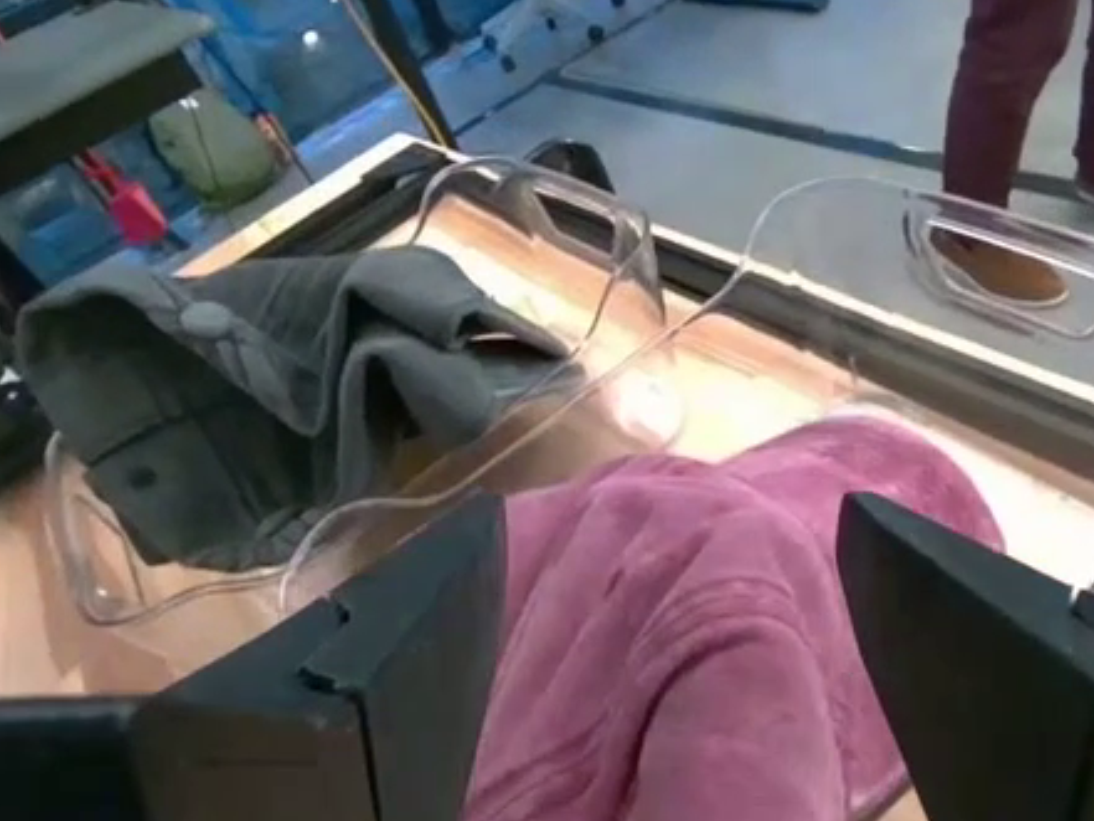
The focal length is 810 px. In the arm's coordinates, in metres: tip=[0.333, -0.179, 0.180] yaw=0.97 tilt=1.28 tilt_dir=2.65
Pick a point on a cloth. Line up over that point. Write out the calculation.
Cloth: pixel (685, 710)
Spot straight below the gripper: (773, 720)
Gap right in the image: about -0.016 m
Gap up in the image: about 0.005 m
Image right, in the arm's axes = (cos(yaw), sin(yaw)) = (cos(0.97), sin(0.97)) = (0.565, 0.825)
Image up, in the arm's axes = (-sin(yaw), cos(yaw)) = (-0.825, 0.565)
Move = gap right * image right + gap up * image up = -0.016 * (0.565, 0.825) + 0.005 * (-0.825, 0.565) = (-0.013, -0.010) m
Goal = tip + move = (0.333, -0.179) + (-0.013, -0.010) = (0.320, -0.189) m
Distance to move = sqrt((-0.013)^2 + (-0.010)^2) = 0.016 m
Lined up to begin with (within 0.02 m)? 0.016 < 0.02, so yes
